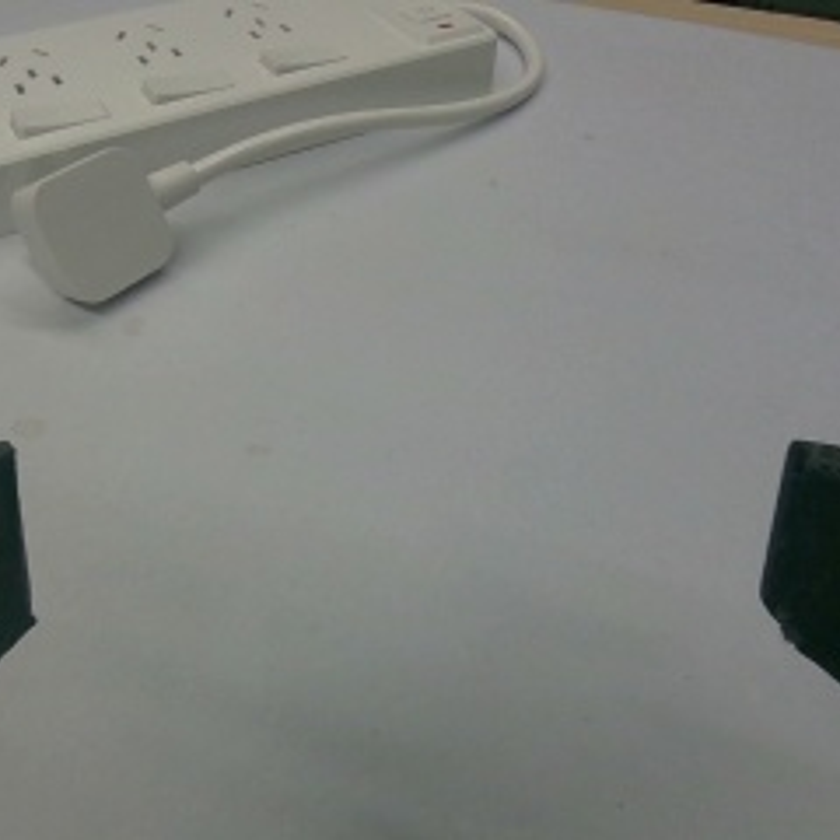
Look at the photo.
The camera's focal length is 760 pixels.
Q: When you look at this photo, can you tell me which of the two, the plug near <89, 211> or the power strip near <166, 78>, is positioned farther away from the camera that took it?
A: It would be the power strip.
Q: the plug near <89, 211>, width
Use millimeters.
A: Maybe 40 millimeters.
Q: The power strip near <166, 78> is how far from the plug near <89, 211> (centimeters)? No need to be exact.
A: Looks like 8 centimeters.
